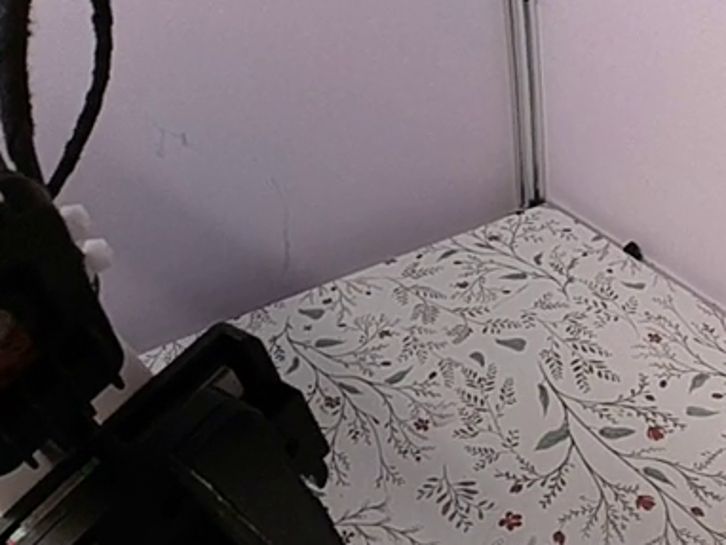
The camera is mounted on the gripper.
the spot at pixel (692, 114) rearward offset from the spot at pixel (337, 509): 4.2 in
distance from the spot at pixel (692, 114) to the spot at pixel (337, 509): 20.1 in
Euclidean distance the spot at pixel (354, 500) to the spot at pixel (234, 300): 14.7 in
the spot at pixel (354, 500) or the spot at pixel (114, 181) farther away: the spot at pixel (114, 181)
